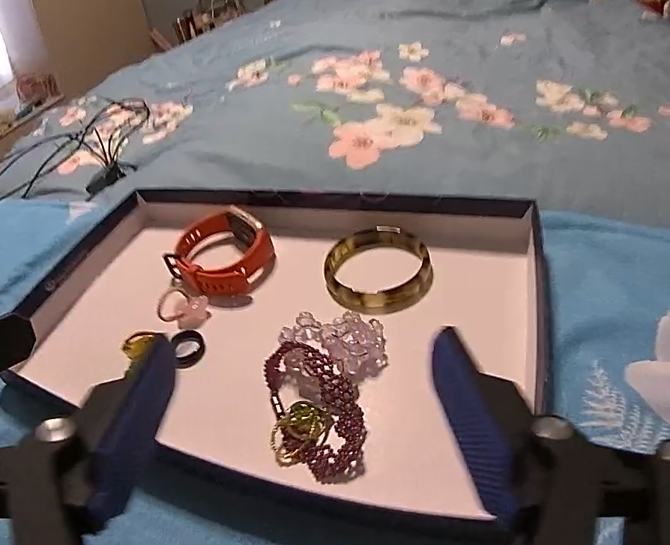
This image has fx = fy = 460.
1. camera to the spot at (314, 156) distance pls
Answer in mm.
517 millimeters.
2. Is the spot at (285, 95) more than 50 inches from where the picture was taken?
No
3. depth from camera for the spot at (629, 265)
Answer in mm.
232 millimeters.
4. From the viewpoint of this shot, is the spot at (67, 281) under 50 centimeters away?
Yes
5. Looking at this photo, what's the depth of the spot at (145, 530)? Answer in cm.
The camera is 16.7 centimeters from the spot at (145, 530).
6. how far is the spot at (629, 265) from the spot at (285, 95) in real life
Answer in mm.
approx 530 millimeters
